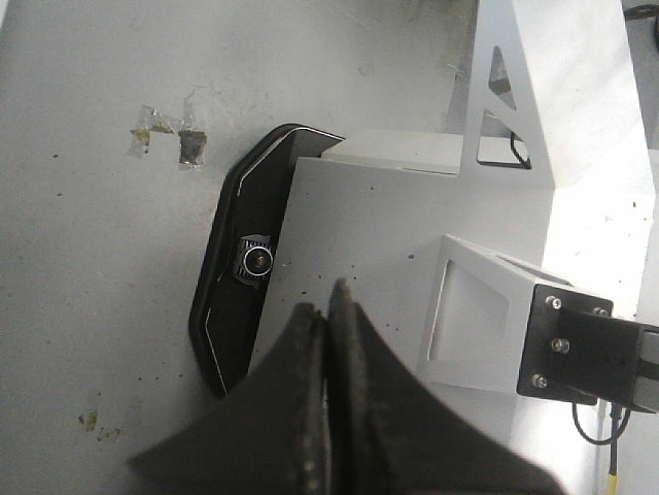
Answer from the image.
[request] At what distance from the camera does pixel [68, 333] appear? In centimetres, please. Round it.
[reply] Estimated at 90 cm.
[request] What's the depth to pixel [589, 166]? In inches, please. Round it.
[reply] Somewhere near 18 in.
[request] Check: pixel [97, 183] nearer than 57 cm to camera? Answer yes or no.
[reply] no
